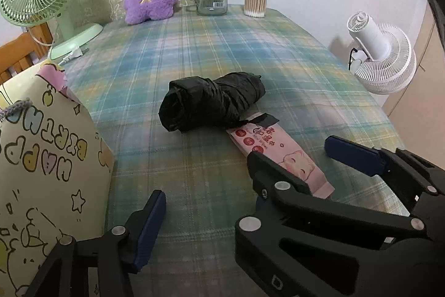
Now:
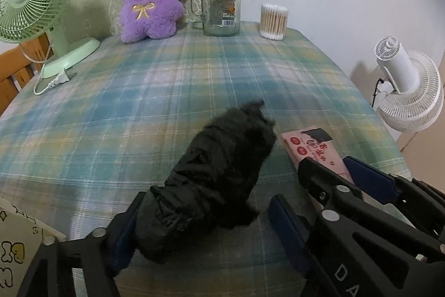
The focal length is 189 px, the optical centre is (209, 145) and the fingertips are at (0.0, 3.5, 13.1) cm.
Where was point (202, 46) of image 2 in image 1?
[198, 23]
